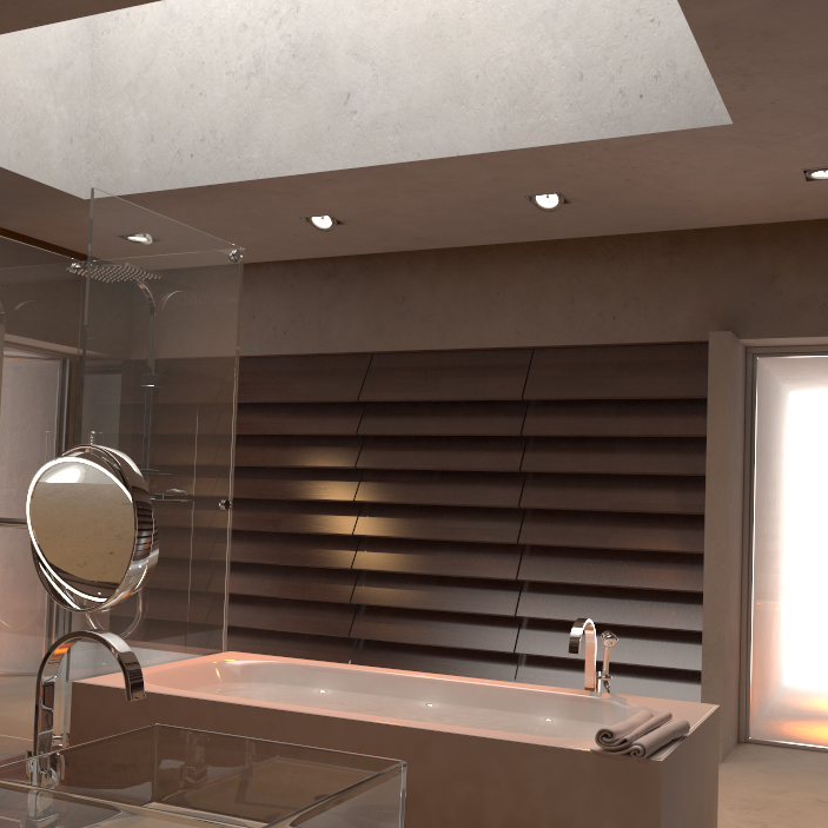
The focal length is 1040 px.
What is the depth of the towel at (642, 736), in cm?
289.9
